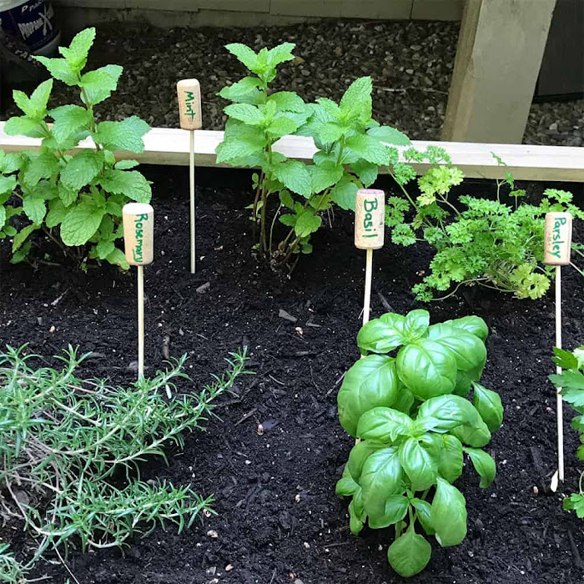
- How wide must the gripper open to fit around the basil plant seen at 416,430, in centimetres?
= 10.4
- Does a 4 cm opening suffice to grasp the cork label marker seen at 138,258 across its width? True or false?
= True.
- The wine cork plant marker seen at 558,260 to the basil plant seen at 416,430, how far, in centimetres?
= 21.6
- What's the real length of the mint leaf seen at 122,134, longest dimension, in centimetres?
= 4.6
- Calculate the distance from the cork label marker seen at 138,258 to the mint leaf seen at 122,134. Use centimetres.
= 12.3
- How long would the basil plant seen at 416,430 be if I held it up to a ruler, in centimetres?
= 18.5
